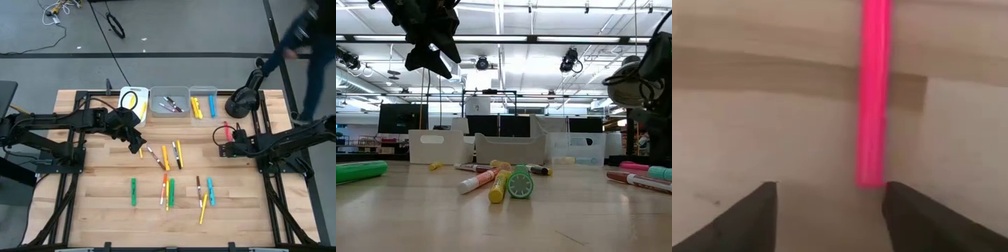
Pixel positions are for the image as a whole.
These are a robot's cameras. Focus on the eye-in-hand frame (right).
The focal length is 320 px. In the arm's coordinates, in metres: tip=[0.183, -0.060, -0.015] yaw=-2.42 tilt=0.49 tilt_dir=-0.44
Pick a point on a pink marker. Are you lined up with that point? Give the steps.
Pink marker: pixel (874, 69)
Where the gripper would land: (837, 195)
Offset right in the image ~ 0.014 m
Offset up in the image ~ 0.041 m
Image right, in the arm's axes = (cos(yaw), sin(yaw)) = (cos(-2.42), sin(-2.42)) = (-0.751, -0.661)
Image up, in the arm's axes = (-sin(yaw), cos(yaw)) = (0.661, -0.751)
Move = offset right * image right + offset up * image up = 0.014 * (-0.751, -0.661) + 0.041 * (0.661, -0.751) = (0.017, -0.040) m
New position = tip + move = (0.183, -0.060) + (0.017, -0.040) = (0.200, -0.100) m
Length of the move = sqrt(0.017**2 + (-0.040)**2) = 0.043 m
Lined up (within 0.02 m)? 0.043 >= 0.02, so no
